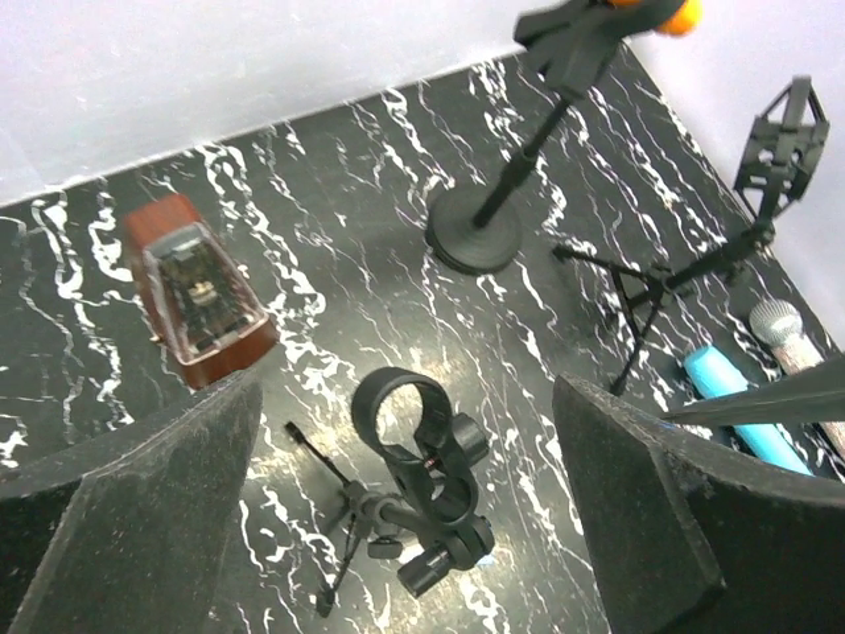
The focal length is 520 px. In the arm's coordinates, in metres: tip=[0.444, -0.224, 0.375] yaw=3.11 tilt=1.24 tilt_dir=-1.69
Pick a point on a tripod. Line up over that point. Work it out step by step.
Tripod: pixel (782, 155)
Going straight down, the gripper lands at: (394, 395)
Gap right in the image ≈ 0.251 m
Gap up in the image ≈ 0.173 m
Image right, in the arm's axes = (cos(yaw), sin(yaw)) = (cos(3.11), sin(3.11)) = (-1.000, 0.032)
Image up, in the arm's axes = (-sin(yaw), cos(yaw)) = (-0.032, -1.000)
Move = gap right × image right + gap up × image up = 0.251 × (-1.000, 0.032) + 0.173 × (-0.032, -1.000) = (-0.257, -0.165) m
Target = tip + move = (0.444, -0.224) + (-0.257, -0.165) = (0.187, -0.389) m
Distance to move = √((-0.257)² + (-0.165)²) = 0.305 m
Lined up before the move (within 0.02 m)? 0.305 ≥ 0.02, so no
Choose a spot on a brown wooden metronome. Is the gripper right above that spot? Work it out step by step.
Brown wooden metronome: pixel (203, 309)
Going straight down, the gripper lands at: (394, 395)
Gap right in the image ≈ -0.096 m
Gap up in the image ≈ 0.103 m
Image right, in the arm's axes = (cos(yaw), sin(yaw)) = (cos(3.11), sin(3.11)) = (-1.000, 0.032)
Image up, in the arm's axes = (-sin(yaw), cos(yaw)) = (-0.032, -1.000)
Move = gap right × image right + gap up × image up = -0.096 × (-1.000, 0.032) + 0.103 × (-0.032, -1.000) = (0.093, -0.106) m
Target = tip + move = (0.444, -0.224) + (0.093, -0.106) = (0.537, -0.330) m
Distance to move = √(0.093² + (-0.106)²) = 0.141 m
Lined up (within 0.02 m)? 0.141 ≥ 0.02, so no
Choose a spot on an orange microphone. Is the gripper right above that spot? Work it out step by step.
Orange microphone: pixel (684, 20)
Going straight down, the gripper lands at: (394, 395)
Gap right in the image ≈ 0.185 m
Gap up in the image ≈ 0.252 m
Image right, in the arm's axes = (cos(yaw), sin(yaw)) = (cos(3.11), sin(3.11)) = (-1.000, 0.032)
Image up, in the arm's axes = (-sin(yaw), cos(yaw)) = (-0.032, -1.000)
Move = gap right × image right + gap up × image up = 0.185 × (-1.000, 0.032) + 0.252 × (-0.032, -1.000) = (-0.193, -0.246) m
Target = tip + move = (0.444, -0.224) + (-0.193, -0.246) = (0.251, -0.470) m
Distance to move = √((-0.193)² + (-0.246)²) = 0.313 m
Lined up (within 0.02 m)? 0.313 ≥ 0.02, so no
